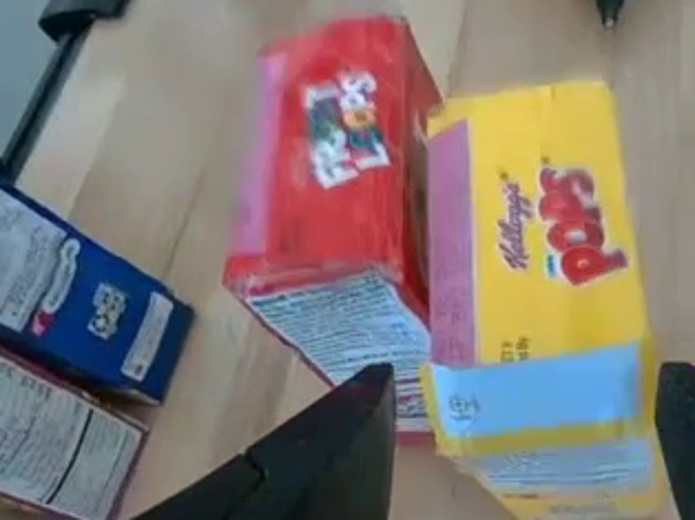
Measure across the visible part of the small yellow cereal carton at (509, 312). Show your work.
Physical size ~ 3.7 cm
Edge pixels: (432, 324), (642, 294)
Size in pixels = sqrt((642 - 432)**2 + (324 - 294)**2) = 212 px
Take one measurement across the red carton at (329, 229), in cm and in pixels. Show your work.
Physical size ~ 9.1 cm
Edge pixels: (325, 379), (337, 20)
Size in pixels = sqrt((337 - 325)**2 + (379 - 20)**2) = 359 px
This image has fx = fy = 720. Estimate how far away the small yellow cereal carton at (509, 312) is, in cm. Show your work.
Depth = focal length * physical size / size in pixels = 720 * 3.7 / 212 = 12.6 cm
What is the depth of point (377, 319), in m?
0.162
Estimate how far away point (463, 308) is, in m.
0.126
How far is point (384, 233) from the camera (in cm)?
14.6
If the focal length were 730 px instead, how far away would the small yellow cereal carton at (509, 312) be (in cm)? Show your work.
Depth = focal length * physical size / size in pixels = 730 * 3.7 / 212 = 12.7 cm
